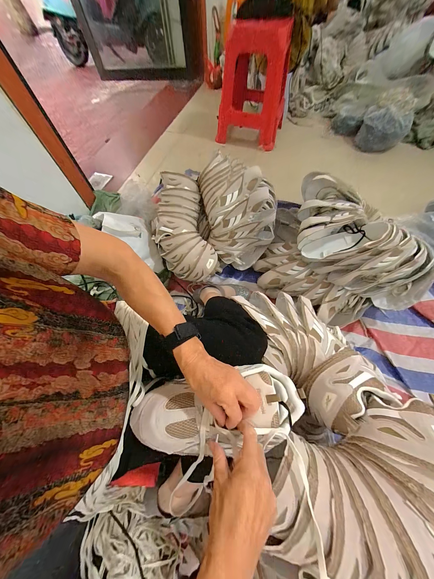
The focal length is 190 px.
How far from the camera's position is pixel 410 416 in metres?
0.28

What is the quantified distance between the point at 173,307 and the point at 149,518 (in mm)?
570

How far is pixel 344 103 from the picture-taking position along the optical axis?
128.8 centimetres

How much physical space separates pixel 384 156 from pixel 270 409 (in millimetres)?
1790

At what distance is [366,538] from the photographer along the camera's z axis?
0.23 metres

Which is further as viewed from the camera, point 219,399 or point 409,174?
point 409,174

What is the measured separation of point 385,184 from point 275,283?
1.42m

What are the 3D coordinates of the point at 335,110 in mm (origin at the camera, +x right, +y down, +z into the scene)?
(821, -1237, 1331)

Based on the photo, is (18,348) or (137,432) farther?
(137,432)

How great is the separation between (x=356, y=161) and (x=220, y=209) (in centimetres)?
132.7

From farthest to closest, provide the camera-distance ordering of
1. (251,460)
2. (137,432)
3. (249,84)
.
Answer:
(249,84)
(137,432)
(251,460)

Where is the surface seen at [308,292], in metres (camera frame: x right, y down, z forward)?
(0.320, 0.011, 0.672)

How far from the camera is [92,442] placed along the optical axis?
0.25 m

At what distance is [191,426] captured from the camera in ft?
0.96

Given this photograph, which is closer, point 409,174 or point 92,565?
point 92,565

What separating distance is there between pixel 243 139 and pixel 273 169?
9.89 inches

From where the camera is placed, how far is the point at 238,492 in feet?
0.68

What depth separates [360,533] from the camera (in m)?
0.24

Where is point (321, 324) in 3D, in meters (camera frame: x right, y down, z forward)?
(0.262, 0.089, 0.484)

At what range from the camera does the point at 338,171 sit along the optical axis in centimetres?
142.4

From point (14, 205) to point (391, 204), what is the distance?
6.715ft

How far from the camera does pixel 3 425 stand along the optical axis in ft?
0.56

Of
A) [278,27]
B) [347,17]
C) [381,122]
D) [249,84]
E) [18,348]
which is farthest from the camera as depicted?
[347,17]
